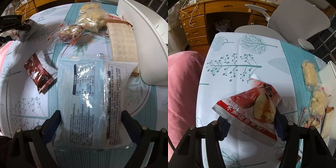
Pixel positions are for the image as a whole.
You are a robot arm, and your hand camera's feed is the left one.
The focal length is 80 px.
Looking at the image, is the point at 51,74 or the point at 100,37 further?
the point at 100,37

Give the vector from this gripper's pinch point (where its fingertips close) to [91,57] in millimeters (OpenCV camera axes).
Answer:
(-1, -96, 17)

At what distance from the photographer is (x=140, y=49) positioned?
0.401ft

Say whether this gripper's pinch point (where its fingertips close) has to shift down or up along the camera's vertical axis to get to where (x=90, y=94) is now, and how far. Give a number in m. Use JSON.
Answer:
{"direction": "up", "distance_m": 0.032}

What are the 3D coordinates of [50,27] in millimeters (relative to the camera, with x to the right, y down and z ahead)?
(-101, -163, 173)

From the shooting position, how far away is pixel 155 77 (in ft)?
0.301

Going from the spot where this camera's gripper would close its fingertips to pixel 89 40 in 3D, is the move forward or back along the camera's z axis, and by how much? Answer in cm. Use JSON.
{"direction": "forward", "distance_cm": 2.9}

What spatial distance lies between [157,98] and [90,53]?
181mm

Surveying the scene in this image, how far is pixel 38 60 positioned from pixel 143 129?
189 millimetres

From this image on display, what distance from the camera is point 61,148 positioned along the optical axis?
0.340 feet

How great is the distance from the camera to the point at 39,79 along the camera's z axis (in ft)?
0.394

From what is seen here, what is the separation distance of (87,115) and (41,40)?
20.3 cm

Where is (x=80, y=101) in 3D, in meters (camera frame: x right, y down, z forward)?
(-0.005, 0.022, 0.098)

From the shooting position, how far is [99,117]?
0.090m

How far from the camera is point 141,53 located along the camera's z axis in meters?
0.120

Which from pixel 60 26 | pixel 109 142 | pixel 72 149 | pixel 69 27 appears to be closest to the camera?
pixel 109 142

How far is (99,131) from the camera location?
0.086 meters

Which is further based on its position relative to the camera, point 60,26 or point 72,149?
point 60,26

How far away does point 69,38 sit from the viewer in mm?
125

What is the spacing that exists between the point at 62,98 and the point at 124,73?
93mm

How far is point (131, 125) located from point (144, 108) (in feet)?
0.278

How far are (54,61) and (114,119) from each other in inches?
5.70

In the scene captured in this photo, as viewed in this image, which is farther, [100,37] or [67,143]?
[100,37]

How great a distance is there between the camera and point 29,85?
134mm

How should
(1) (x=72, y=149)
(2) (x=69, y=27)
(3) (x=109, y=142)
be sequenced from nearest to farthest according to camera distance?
(3) (x=109, y=142)
(1) (x=72, y=149)
(2) (x=69, y=27)

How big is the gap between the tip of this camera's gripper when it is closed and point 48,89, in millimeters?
84

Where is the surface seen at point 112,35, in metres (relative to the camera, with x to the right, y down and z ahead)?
(0.049, -0.090, 0.119)
